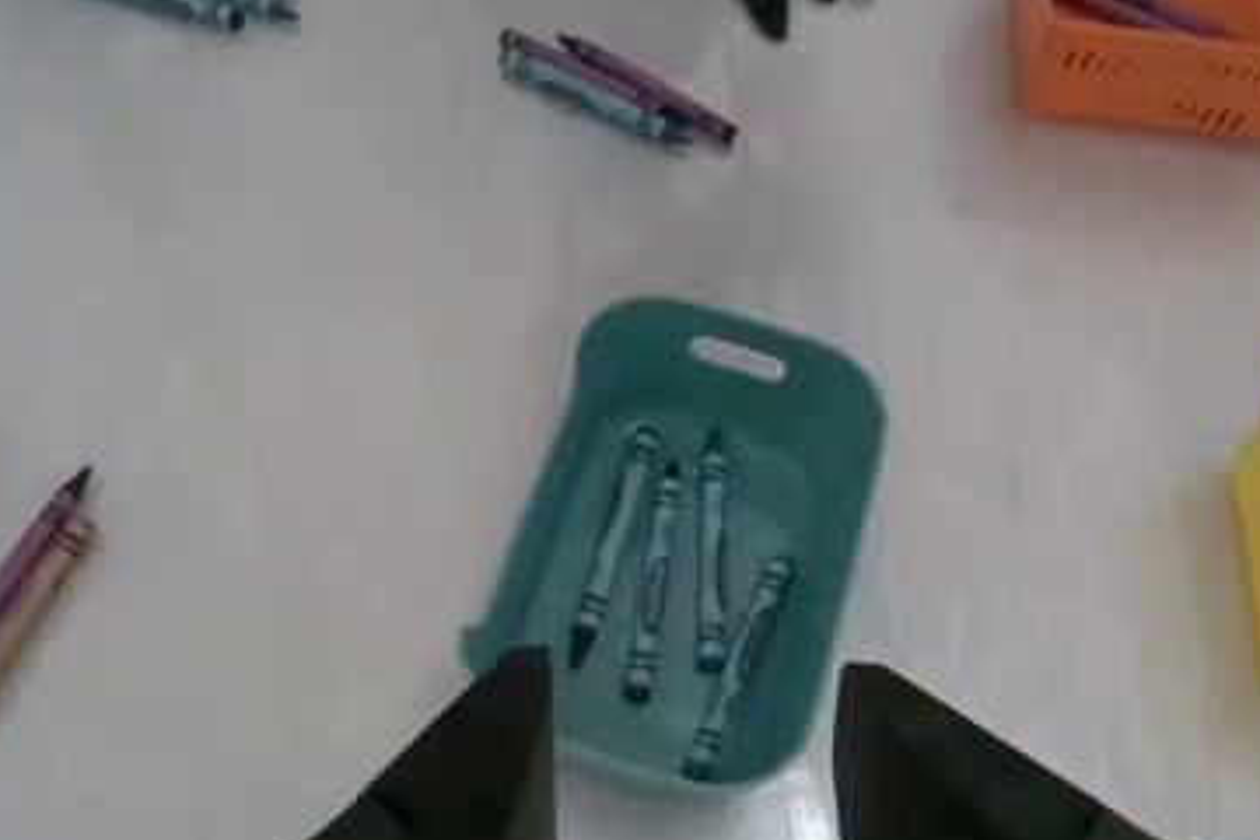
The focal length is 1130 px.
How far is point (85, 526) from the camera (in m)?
0.394
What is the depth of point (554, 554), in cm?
40.0
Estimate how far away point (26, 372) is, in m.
0.423
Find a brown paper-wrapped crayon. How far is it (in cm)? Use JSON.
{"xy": [71, 547], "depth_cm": 38.9}
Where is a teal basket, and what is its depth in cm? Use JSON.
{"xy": [687, 369], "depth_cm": 40.3}
